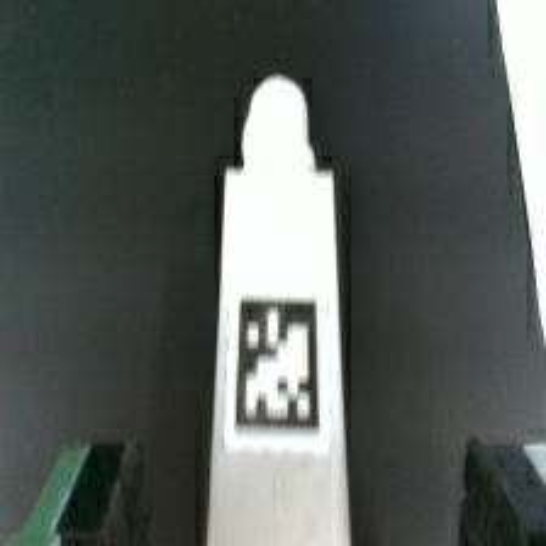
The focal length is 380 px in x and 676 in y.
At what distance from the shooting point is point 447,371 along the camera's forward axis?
0.414ft

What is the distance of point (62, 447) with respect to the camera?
0.389 feet

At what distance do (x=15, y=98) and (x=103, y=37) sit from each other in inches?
1.44

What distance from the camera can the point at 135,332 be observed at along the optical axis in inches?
5.07

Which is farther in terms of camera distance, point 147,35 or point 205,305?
point 147,35

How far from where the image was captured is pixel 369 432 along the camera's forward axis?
0.396 feet

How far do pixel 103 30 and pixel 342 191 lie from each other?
0.353 feet

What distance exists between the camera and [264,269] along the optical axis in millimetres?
103

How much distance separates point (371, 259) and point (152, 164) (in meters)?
0.08

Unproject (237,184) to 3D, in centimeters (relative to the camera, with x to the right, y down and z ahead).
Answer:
(-1.1, -1.4, 11.2)

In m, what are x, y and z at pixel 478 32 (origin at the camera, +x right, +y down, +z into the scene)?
(0.087, -0.057, 0.166)

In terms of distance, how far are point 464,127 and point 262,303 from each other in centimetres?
10.1

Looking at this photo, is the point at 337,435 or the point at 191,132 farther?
the point at 191,132

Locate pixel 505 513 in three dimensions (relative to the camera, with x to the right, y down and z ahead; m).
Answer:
(0.043, 0.026, 0.072)

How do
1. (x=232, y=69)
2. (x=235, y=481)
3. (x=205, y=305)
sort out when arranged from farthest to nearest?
(x=232, y=69) > (x=205, y=305) > (x=235, y=481)

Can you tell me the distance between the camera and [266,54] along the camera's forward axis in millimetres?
161

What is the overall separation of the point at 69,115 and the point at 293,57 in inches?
3.56

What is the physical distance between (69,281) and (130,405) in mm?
35

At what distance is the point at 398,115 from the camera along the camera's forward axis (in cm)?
15.3

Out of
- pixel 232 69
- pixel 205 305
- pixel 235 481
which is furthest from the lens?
pixel 232 69

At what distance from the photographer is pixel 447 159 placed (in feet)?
0.49

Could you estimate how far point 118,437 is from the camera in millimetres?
119
